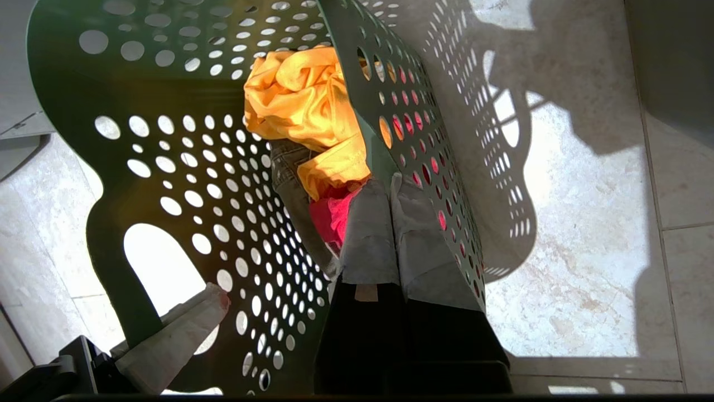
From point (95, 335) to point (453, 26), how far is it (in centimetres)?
118.1

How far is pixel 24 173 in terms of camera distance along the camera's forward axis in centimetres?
89.4

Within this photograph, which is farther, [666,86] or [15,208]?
[15,208]

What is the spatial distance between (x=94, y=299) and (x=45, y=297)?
0.249 meters

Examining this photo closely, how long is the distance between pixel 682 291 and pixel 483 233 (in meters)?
0.206

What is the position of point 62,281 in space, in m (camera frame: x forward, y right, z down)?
(0.989, -0.817, 0.220)

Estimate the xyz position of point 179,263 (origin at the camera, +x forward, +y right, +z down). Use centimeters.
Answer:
(76.8, -38.1, 13.3)

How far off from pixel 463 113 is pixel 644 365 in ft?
1.162

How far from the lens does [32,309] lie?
1.110 meters

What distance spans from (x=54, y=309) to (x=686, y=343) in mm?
1430

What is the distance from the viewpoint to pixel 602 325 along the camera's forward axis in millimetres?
412

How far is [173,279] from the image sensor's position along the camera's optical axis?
791 mm

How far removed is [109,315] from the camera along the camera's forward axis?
94.3cm

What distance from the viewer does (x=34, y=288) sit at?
3.489 ft

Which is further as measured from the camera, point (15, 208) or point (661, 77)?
point (15, 208)

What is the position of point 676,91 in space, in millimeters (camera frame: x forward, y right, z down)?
(337, 304, -105)

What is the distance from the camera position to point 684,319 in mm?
376

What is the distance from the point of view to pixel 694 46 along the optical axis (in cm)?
32.3

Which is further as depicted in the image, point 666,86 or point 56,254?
point 56,254

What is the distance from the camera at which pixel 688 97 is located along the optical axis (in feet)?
1.096

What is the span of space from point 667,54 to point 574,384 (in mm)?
385
